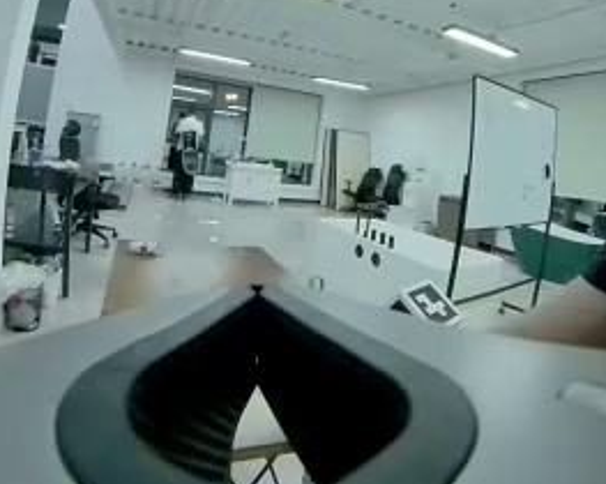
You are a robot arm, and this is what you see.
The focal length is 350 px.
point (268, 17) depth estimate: 3.613 meters
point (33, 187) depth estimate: 1.748 meters
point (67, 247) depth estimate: 1.968 meters
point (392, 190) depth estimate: 5.488 meters
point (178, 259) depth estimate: 1.207 meters
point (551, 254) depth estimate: 3.639 meters
